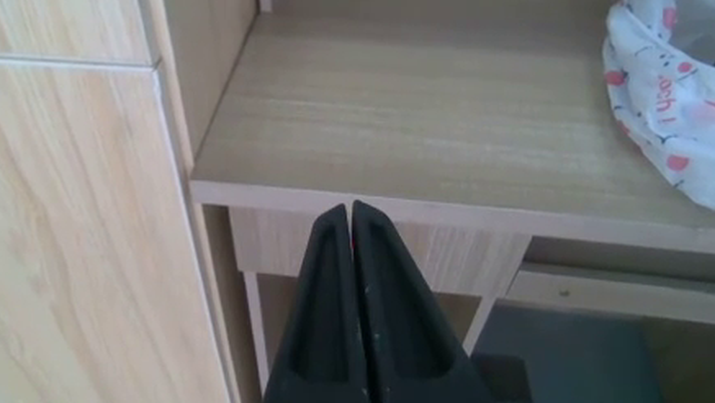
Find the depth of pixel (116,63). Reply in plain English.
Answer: Looks like 14.9 inches.
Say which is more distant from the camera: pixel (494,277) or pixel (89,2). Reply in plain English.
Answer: Pixel (494,277) is deeper.
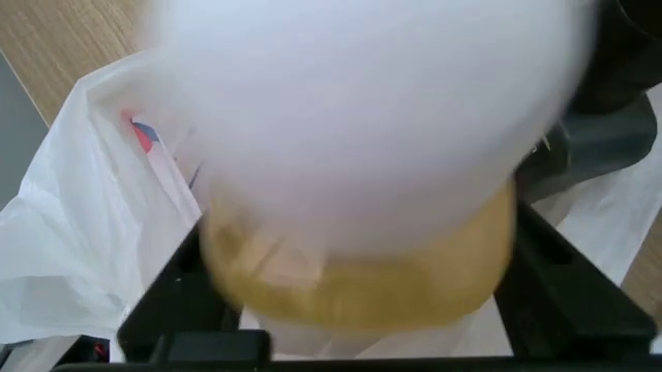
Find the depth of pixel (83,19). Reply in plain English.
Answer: Looks like 9.2 inches.
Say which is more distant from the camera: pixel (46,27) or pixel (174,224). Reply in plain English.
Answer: Pixel (46,27) is deeper.
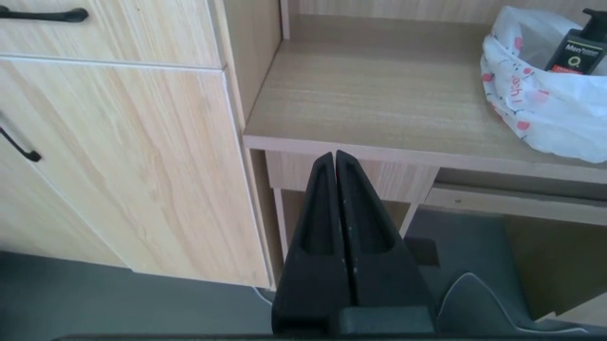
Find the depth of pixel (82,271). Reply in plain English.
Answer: Looks like 37.0 inches.
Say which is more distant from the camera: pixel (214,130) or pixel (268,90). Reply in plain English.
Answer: Pixel (268,90) is deeper.
